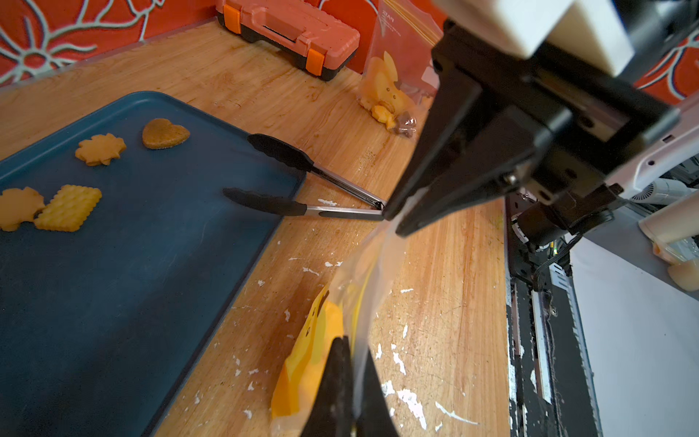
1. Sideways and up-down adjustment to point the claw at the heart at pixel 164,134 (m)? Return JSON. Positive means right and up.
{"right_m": -0.250, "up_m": 0.027}
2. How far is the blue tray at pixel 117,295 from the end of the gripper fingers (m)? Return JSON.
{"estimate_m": 0.254}
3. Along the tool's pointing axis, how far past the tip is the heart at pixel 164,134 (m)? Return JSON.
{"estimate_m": 0.268}
